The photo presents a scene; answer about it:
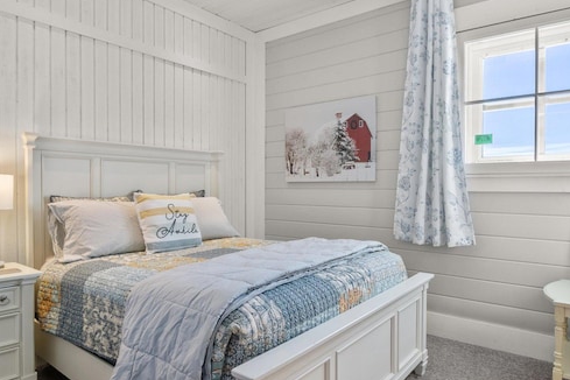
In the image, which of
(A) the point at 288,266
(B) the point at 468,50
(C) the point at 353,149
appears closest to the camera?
(A) the point at 288,266

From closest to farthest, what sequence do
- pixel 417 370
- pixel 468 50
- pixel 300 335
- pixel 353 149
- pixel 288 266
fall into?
pixel 300 335 → pixel 288 266 → pixel 417 370 → pixel 468 50 → pixel 353 149

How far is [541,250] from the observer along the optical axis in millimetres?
2612

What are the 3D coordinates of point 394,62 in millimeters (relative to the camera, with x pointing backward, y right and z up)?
(-3226, 874, 1017)

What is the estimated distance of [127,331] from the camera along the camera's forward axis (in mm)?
1580

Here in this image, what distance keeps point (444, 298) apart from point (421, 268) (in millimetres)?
268

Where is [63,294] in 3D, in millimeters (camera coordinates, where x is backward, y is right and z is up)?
(-2115, -1120, -528)

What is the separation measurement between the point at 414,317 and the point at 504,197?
43.3 inches

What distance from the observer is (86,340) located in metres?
1.90

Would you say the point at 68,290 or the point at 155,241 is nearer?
the point at 68,290

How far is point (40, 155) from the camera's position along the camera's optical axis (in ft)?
8.61

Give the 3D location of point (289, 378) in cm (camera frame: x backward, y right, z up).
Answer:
(-136, 2, -62)

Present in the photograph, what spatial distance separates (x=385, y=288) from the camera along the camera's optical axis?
2145 millimetres

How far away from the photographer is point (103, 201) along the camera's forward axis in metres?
2.75

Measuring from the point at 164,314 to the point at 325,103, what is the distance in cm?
259

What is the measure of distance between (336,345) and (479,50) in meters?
2.41

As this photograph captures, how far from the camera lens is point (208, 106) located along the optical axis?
12.3 feet

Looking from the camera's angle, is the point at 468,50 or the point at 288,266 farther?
the point at 468,50

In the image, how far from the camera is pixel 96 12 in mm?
2934

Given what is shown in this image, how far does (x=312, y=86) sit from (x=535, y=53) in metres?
1.77

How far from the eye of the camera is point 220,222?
10.2 ft

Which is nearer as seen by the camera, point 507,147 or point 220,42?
point 507,147

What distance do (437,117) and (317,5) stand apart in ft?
5.04
